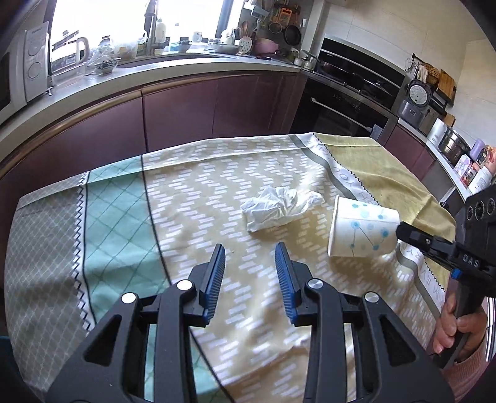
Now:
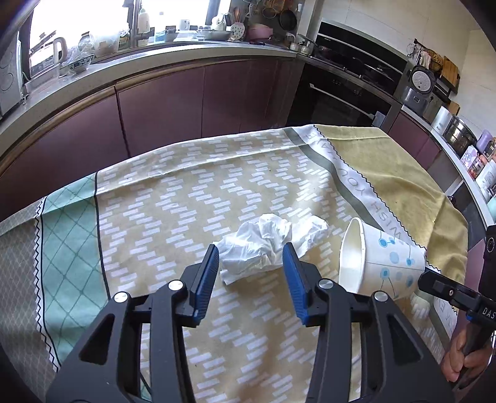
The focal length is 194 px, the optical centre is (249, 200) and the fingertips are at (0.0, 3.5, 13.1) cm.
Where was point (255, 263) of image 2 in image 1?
[273, 214]
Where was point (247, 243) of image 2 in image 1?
[268, 200]
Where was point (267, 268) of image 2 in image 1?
[280, 220]
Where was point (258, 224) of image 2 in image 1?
[275, 189]
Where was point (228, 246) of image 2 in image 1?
[255, 202]
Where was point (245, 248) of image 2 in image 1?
[266, 203]
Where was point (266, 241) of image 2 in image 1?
[280, 199]
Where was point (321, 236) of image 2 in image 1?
[317, 201]
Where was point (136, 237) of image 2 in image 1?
[181, 201]
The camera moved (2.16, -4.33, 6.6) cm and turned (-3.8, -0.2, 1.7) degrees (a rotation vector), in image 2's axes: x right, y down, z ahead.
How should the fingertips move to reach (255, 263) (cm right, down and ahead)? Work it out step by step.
Same point in image 1: (273, 214)
Lens distortion: small
Without the rotation = (273, 214) rotated by (3.8, 0.2, -1.7) degrees = (274, 200)
Parallax in y = 200 - 263 = -63 px
Pixels from centre = 200 - 200 = 0 px
Depth = (focal length * move down - pixels from centre * move ahead) / parallax = (194 * (-4.33) - 0 * 6.6) / (-63) = (-840.02 - 0) / (-63) = -840.02 / (-63) = 13.3 cm
Right of the camera ~ 0.5 cm
Down from the camera ~ 4.5 cm
Offset = (right, down, depth) - fingertips = (0.5, 4.5, 13.3) - (0.0, 3.5, 13.1) = (0.5, 1.0, 0.2) cm
Between the fingers? maybe
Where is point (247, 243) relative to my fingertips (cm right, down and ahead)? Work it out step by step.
Same point in image 1: (268, 200)
Lens distortion: small
Without the rotation = (268, 200) rotated by (3.8, 0.2, -1.7) degrees = (269, 187)
Parallax in y = 187 - 243 = -56 px
Pixels from centre = 187 - 200 = -13 px
Depth = (focal length * move down - pixels from centre * move ahead) / parallax = (194 * (-4.33) - (-13) * 6.6) / (-56) = (-840.02 - (-85.8)) / (-56) = -754.22 / (-56) = 13.5 cm
Right of the camera = (x - centre x) * depth / focal length = (247 - 249) * 13.5 / 194 = -0.1 cm
Down from the camera = (y - centre y) * depth / focal length = (243 - 200) * 13.5 / 194 = 3.0 cm
Offset = (right, down, depth) - fingertips = (-0.1, 3.0, 13.5) - (0.0, 3.5, 13.1) = (-0.1, -0.5, 0.4) cm
Between the fingers? maybe
